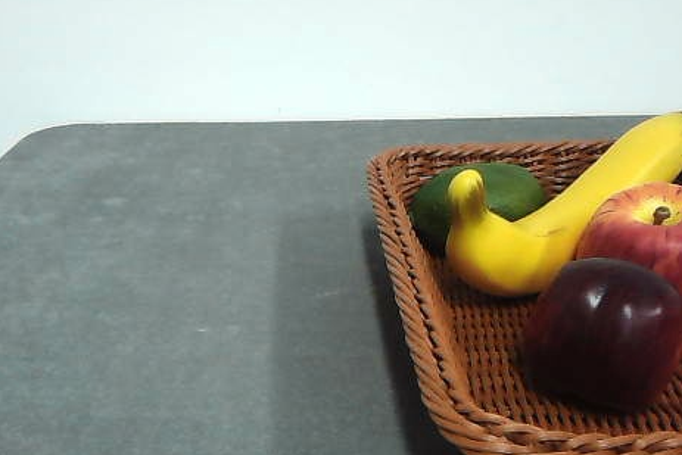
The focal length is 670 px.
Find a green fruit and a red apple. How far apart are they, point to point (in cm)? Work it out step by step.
Green fruit: pixel (516, 193), depth ≈ 39.5 cm
Red apple: pixel (604, 337), depth ≈ 26.6 cm
Gap in the image plane ≈ 8.2 cm
Depth gap = 39.5 - 26.6 = 12.9 cm
Straight-line distance = sqrt(gap in the image plane^2 + depth gap^2) = sqrt(8.2^2 + 12.9^2) = 15.3 cm
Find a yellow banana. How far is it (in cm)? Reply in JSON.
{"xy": [508, 259], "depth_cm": 33.7}
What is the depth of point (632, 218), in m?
0.320
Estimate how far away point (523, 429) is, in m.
0.214
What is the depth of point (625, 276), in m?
0.272
